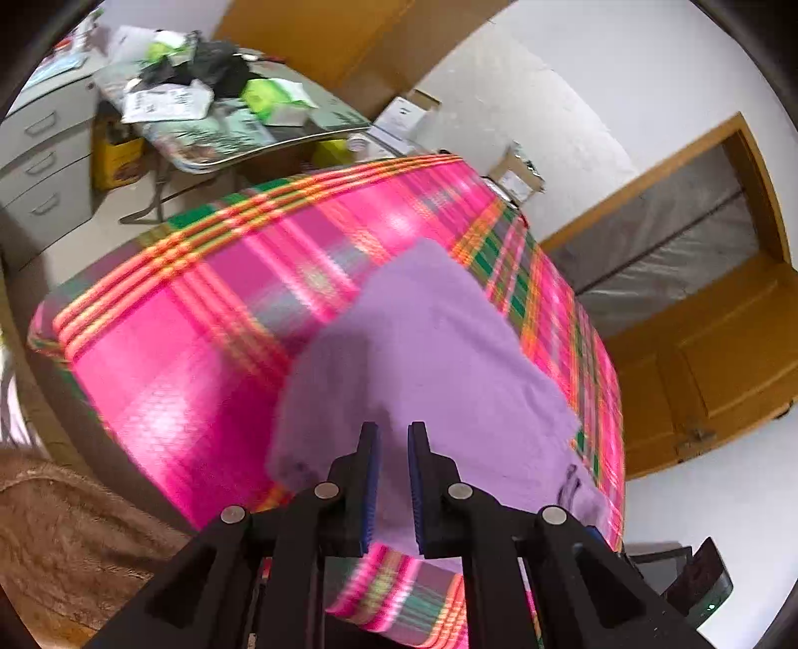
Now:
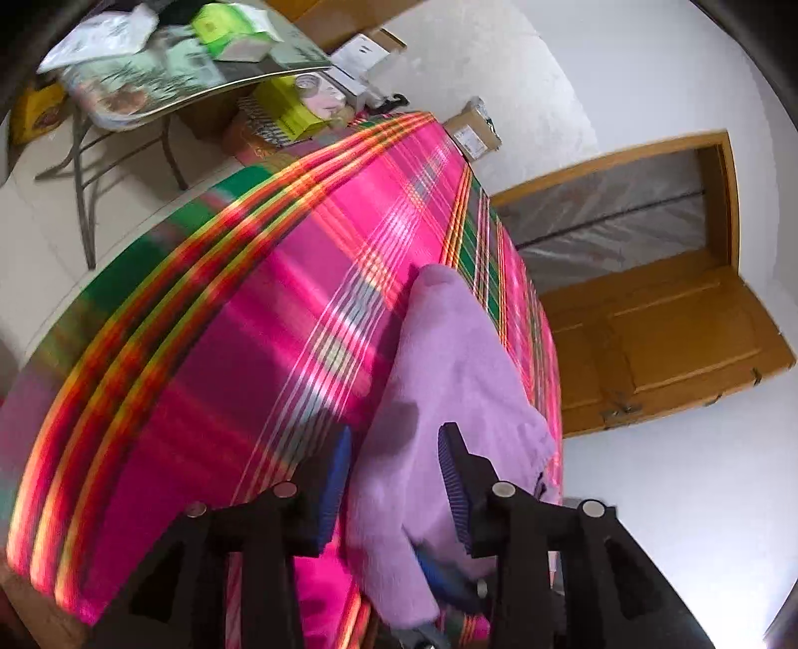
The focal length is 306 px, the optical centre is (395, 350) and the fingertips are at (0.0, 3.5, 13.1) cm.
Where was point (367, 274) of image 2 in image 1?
[359, 244]
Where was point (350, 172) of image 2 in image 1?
[357, 186]
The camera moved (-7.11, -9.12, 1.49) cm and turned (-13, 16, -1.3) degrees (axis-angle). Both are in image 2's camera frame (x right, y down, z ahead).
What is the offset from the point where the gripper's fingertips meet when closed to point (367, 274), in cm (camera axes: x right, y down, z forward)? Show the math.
Same point in image 1: (359, 244)
Lens distortion: small
Without the rotation = (359, 244) rotated by (13, -16, 1.3) degrees = (260, 142)
Disparity in y = 142 − 274 = -132 px
Pixels from centre = 142 − 350 = -208 px
Depth = (focal length × move down − pixels from centre × move ahead) ÷ disparity = (306 × (-9.12) − (-208) × 1.49) ÷ (-132) = (-2790.72 − (-309.92)) ÷ (-132) = -2480.8 ÷ (-132) = 18.8 cm
Right of the camera ≈ -1.8 cm
Down from the camera ≈ -4.8 cm
From the fingertips = (right, down, depth) − fingertips = (-1.8, -4.8, 18.8) − (0.0, 3.5, 13.1) = (-1.8, -8.3, 5.7) cm
Would closing now pinch that exact spot? no
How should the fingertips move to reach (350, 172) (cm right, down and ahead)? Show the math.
Same point in image 1: (357, 186)
Lens distortion: too large to triangulate
Depth ≈ 19.4 cm
Right of the camera ≈ -3.3 cm
Down from the camera ≈ -12.9 cm
From the fingertips = (right, down, depth) − fingertips = (-3.3, -12.9, 19.4) − (0.0, 3.5, 13.1) = (-3.3, -16.4, 6.3) cm
Would closing now pinch that exact spot? no
